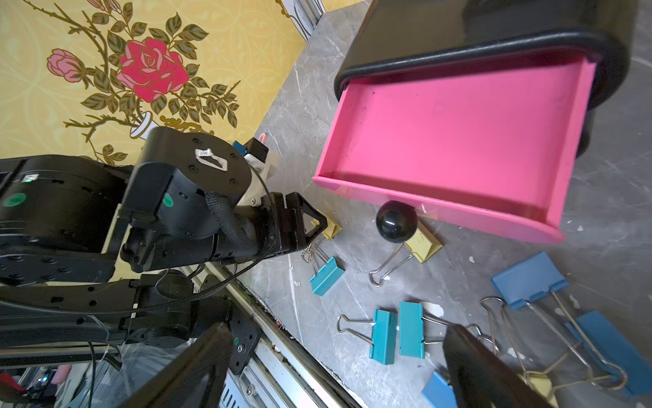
(1) Range to the yellow clip at (422,244) (millimetres)? Use a full sentence.
Solution: Measured from the camera, the yellow clip at (422,244) is 277 millimetres away.
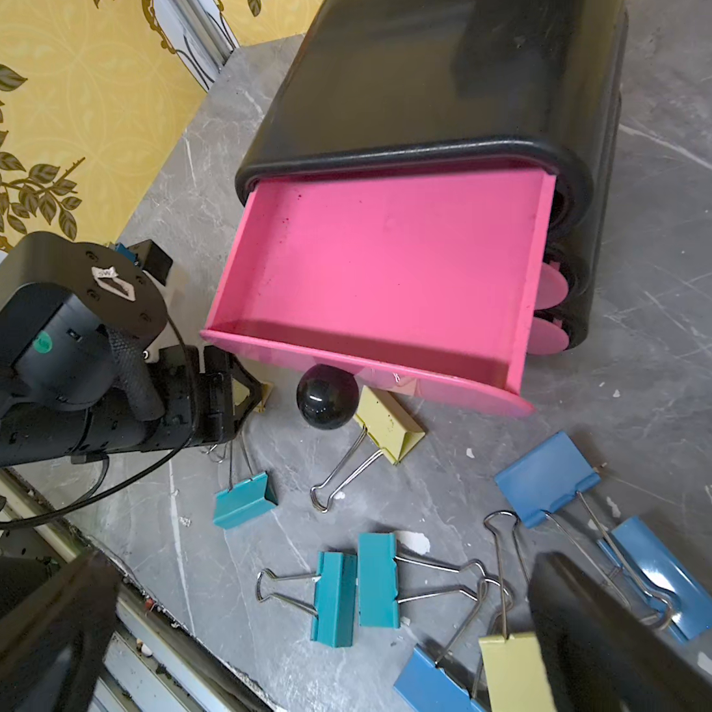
(2) Range to the blue clip at (540,482) (millimetres)? Use a full sentence.
Solution: Measured from the camera, the blue clip at (540,482) is 265 millimetres away.
